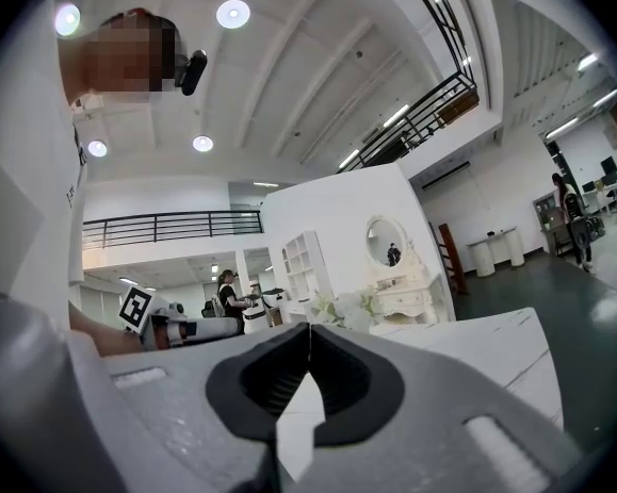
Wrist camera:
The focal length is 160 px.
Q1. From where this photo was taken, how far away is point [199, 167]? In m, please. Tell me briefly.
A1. Measured from the camera, point [199, 167] is 4.356 m away.

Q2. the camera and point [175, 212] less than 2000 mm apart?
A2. no

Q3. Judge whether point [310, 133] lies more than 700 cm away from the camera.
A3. no

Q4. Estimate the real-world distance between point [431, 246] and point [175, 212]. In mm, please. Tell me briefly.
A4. Going straight from point [431, 246] to point [175, 212] covers 5421 mm.

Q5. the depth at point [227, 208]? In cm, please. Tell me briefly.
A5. Relative to the camera, point [227, 208] sits at a depth of 456.6 cm.

